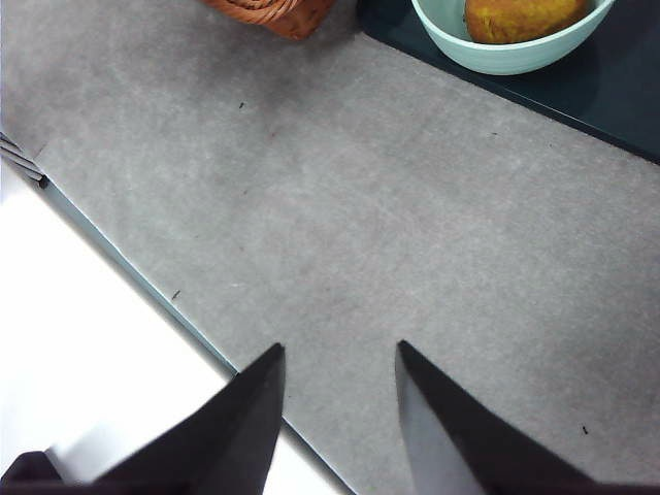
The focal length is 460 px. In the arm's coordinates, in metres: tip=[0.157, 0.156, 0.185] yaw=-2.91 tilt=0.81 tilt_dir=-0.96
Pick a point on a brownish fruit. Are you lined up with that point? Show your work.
Brownish fruit: at (496, 21)
Where the gripper would land if it went straight down: (439, 394)
Gap right in the image ≈ 0.054 m
Gap up in the image ≈ 0.206 m
Image right, in the arm's axes = (cos(yaw), sin(yaw)) = (cos(-2.91), sin(-2.91)) = (-0.973, -0.230)
Image up, in the arm's axes = (-sin(yaw), cos(yaw)) = (0.230, -0.973)
Move = gap right · image right + gap up · image up = 0.054 · (-0.973, -0.230) + 0.206 · (0.230, -0.973) = (-0.005, -0.213) m
New position = tip + move = (0.157, 0.156) + (-0.005, -0.213) = (0.152, -0.057) m
Distance to move = √((-0.005)² + (-0.213)²) = 0.213 m
Lined up (within 0.02 m)? 0.213 ≥ 0.02, so no
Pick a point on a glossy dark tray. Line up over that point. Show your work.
Glossy dark tray: at (601, 90)
Where the gripper would land if it went straight down: (439, 394)
Gap right in the image ≈ 0.109 m
Gap up in the image ≈ 0.176 m
Image right, in the arm's axes = (cos(yaw), sin(yaw)) = (cos(-2.91), sin(-2.91)) = (-0.973, -0.230)
Image up, in the arm's axes = (-sin(yaw), cos(yaw)) = (0.230, -0.973)
Move = gap right · image right + gap up · image up = 0.109 · (-0.973, -0.230) + 0.176 · (0.230, -0.973) = (-0.066, -0.196) m
New position = tip + move = (0.157, 0.156) + (-0.066, -0.196) = (0.091, -0.040) m
Distance to move = √((-0.066)² + (-0.196)²) = 0.207 m
Lined up before moving (within 0.02 m)? 0.207 ≥ 0.02, so no
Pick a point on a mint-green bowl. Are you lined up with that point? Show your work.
Mint-green bowl: at (440, 15)
Where the gripper would land if it went straight down: (439, 394)
Gap right in the image ≈ 0.022 m
Gap up in the image ≈ 0.227 m
Image right, in the arm's axes = (cos(yaw), sin(yaw)) = (cos(-2.91), sin(-2.91)) = (-0.973, -0.230)
Image up, in the arm's axes = (-sin(yaw), cos(yaw)) = (0.230, -0.973)
Move = gap right · image right + gap up · image up = 0.022 · (-0.973, -0.230) + 0.227 · (0.230, -0.973) = (0.031, -0.226) m
New position = tip + move = (0.157, 0.156) + (0.031, -0.226) = (0.188, -0.070) m
Distance to move = √(0.031² + (-0.226)²) = 0.228 m
Lined up (within 0.02 m)? 0.228 ≥ 0.02, so no
